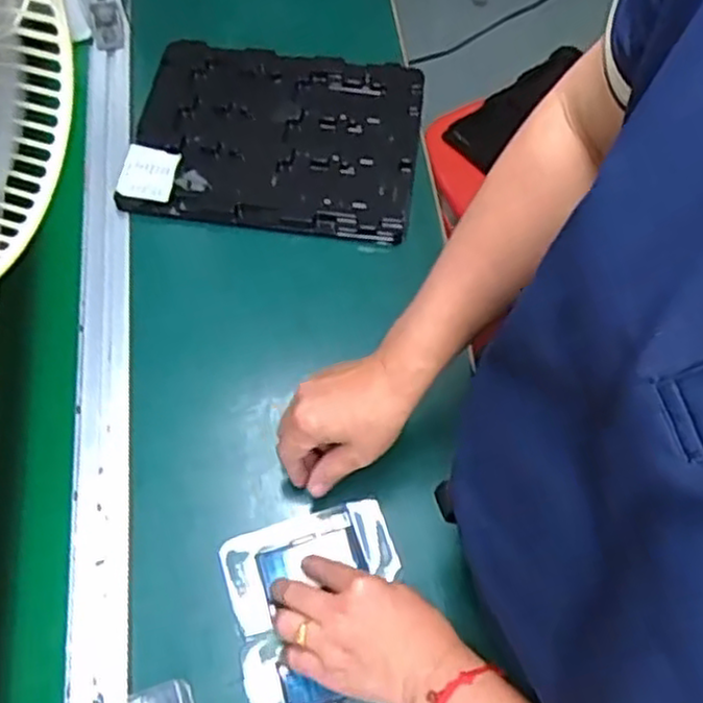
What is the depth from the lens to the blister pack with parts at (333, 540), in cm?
56.6
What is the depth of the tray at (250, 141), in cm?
76.0
